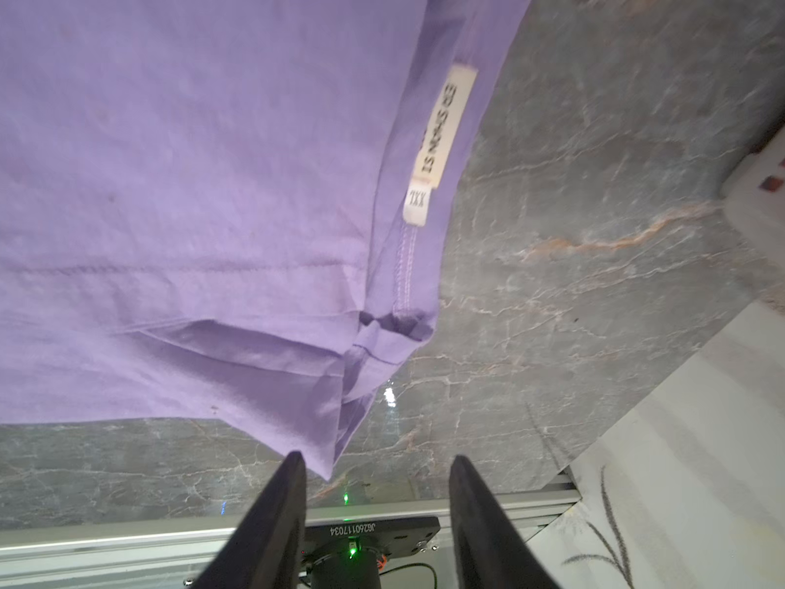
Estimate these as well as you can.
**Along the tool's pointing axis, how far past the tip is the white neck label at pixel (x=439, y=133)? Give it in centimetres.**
Estimated 7.7 centimetres.

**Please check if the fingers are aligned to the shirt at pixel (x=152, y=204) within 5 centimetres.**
no

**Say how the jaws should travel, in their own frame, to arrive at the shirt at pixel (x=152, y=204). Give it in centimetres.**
The TCP reaches the shirt at pixel (x=152, y=204) after a tool-frame translation of 7.7 centimetres left, 6.1 centimetres up and 4.9 centimetres forward.

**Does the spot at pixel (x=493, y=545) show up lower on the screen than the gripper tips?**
Yes.

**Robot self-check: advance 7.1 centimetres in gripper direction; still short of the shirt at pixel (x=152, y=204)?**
no

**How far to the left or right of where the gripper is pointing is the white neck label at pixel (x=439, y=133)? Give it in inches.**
Roughly 0.9 inches right for the white neck label at pixel (x=439, y=133).

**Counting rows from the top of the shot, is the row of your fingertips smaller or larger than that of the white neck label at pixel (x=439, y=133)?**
The row number is larger for the fingertips.

